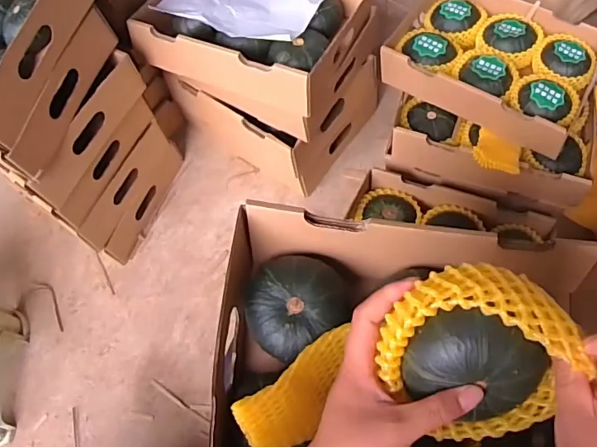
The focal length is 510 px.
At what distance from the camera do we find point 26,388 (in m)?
0.850

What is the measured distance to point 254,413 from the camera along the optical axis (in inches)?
14.32

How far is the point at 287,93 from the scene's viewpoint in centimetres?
71.1

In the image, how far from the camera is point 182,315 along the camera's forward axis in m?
0.901

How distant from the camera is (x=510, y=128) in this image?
750mm

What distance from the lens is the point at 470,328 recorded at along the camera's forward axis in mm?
271

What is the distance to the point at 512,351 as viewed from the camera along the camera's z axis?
266 millimetres

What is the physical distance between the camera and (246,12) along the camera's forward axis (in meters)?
0.762

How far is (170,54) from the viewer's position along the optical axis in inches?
29.92
